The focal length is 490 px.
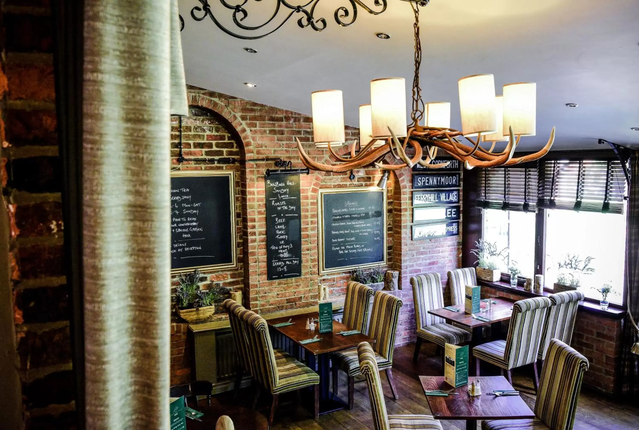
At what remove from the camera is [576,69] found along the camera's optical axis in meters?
2.72

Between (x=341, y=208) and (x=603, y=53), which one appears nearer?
(x=603, y=53)

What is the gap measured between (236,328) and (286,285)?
34.5 inches

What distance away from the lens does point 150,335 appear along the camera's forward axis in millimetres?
599

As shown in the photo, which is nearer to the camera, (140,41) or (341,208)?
(140,41)

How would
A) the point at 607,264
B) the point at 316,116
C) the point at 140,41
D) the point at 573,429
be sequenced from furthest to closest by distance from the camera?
the point at 607,264 → the point at 573,429 → the point at 316,116 → the point at 140,41

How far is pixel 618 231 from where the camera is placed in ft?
15.4

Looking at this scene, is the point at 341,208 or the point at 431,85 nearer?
the point at 431,85

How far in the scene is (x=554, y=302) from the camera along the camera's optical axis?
14.4ft

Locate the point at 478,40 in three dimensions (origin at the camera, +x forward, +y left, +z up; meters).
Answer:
(2.47, -0.80, 0.88)

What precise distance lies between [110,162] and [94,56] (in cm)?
12

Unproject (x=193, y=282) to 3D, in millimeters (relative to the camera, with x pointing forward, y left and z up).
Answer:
(4562, 1172, -629)

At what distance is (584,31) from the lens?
2211 mm

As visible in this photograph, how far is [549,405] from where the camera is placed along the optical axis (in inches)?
124

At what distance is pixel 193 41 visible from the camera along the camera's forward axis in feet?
10.2

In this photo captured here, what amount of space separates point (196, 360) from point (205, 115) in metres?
2.26

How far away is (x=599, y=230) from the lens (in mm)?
4848

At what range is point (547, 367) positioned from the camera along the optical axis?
10.7ft

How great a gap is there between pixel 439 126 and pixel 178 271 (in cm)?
292

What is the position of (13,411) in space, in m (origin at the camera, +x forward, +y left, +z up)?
(0.75, 0.47, -0.30)

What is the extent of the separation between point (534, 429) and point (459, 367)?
1.91 feet

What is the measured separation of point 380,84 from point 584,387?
425 cm

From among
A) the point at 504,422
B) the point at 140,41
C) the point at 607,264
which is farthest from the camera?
the point at 607,264
